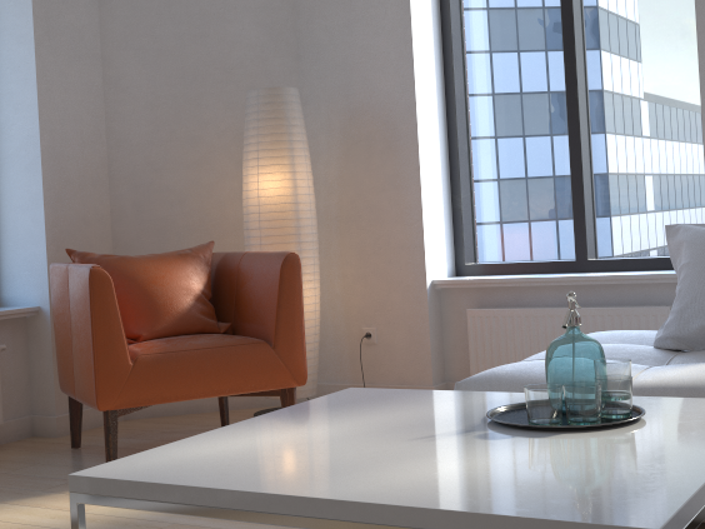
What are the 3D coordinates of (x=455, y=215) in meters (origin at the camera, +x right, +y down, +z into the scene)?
(0.52, -0.25, 5.62)

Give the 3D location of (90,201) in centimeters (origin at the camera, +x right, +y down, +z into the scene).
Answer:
(-126, -30, 526)

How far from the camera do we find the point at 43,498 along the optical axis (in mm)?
3831

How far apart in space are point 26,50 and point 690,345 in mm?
3166

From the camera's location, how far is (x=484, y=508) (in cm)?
169

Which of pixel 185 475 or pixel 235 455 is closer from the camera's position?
pixel 185 475

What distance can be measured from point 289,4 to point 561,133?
151cm

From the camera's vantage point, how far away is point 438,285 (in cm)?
539

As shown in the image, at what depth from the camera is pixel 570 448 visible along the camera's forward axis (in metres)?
2.10

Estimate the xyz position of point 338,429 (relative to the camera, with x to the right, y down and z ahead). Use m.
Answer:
(-0.03, 0.36, 2.40)

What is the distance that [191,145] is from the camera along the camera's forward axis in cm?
548

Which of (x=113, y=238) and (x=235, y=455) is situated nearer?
(x=235, y=455)

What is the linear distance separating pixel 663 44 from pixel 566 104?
0.51 m

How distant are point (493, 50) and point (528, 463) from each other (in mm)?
3908

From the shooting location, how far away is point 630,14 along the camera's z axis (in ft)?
17.3

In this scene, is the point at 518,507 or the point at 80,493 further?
the point at 80,493

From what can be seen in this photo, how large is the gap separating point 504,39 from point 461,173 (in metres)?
0.70

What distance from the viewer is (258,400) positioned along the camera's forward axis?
5.58m

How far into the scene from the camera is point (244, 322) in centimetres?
459

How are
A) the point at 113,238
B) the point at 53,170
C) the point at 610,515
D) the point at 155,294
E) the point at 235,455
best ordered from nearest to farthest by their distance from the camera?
the point at 610,515 < the point at 235,455 < the point at 155,294 < the point at 53,170 < the point at 113,238

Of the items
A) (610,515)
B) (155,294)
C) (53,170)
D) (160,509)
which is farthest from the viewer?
(53,170)

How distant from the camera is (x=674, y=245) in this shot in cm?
384

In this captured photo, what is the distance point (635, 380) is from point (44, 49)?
10.5 feet
